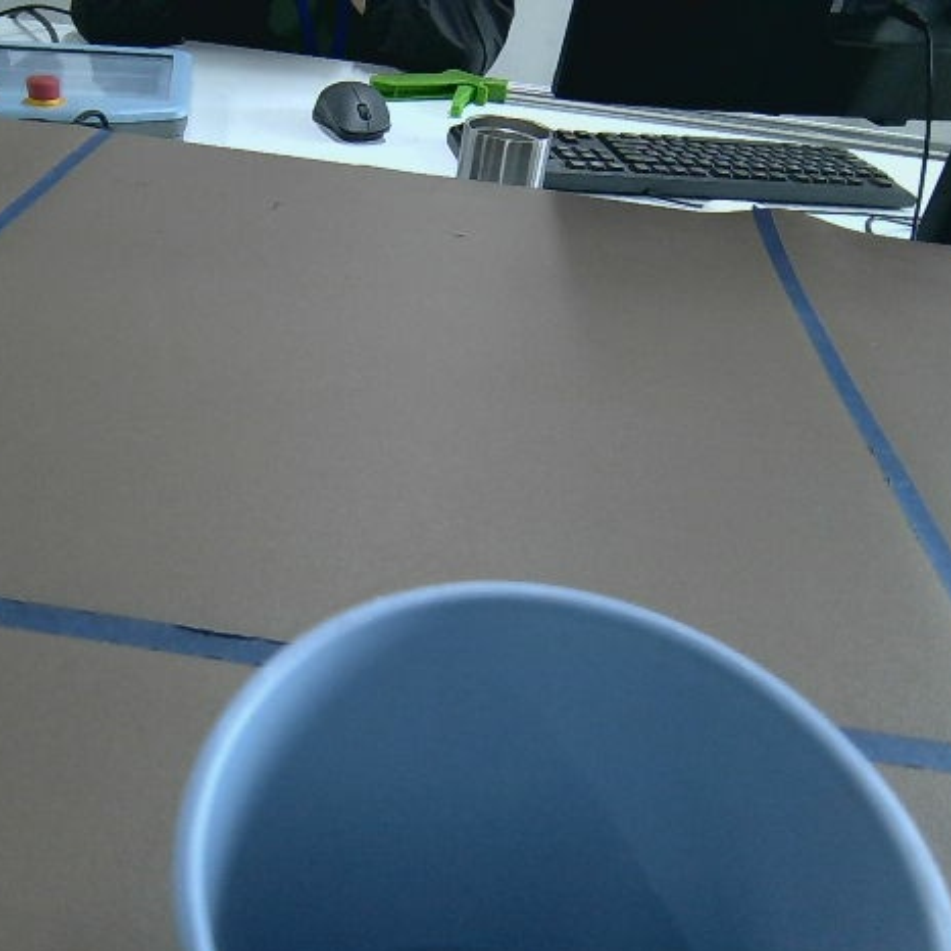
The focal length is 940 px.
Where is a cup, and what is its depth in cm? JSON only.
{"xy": [486, 780], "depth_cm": 14.2}
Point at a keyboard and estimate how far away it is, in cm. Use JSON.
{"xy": [590, 162], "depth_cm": 89.5}
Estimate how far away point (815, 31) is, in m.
0.619
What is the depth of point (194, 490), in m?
0.313
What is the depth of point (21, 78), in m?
0.894
